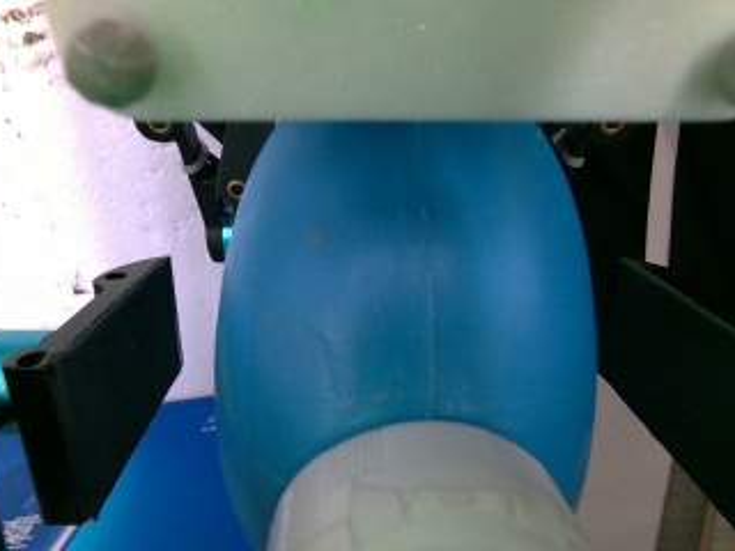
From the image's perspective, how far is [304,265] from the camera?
2.50 inches

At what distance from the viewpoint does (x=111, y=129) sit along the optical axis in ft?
0.84

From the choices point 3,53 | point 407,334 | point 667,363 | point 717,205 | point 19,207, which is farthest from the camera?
point 717,205

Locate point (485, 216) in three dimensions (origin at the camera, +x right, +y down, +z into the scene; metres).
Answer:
(0.015, -0.008, 0.066)

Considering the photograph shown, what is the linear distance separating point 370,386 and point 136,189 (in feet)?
0.83

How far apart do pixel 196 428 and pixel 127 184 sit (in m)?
0.14

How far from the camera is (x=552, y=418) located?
65mm

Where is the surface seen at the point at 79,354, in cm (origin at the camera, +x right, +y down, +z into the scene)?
(-4.2, 1.1, 7.0)

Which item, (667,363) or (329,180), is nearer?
(329,180)

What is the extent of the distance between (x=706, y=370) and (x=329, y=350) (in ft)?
0.20

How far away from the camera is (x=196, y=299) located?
29.3cm

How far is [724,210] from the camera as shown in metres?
0.34

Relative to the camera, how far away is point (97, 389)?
0.07 meters

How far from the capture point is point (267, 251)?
66 mm

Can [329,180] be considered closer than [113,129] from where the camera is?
Yes

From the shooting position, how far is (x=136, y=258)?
0.28 meters

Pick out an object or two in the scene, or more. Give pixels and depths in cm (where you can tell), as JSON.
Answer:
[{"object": "bottle", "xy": [407, 299], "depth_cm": 6.2}, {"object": "white cap", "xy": [419, 501]}]

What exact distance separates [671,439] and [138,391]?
0.09m
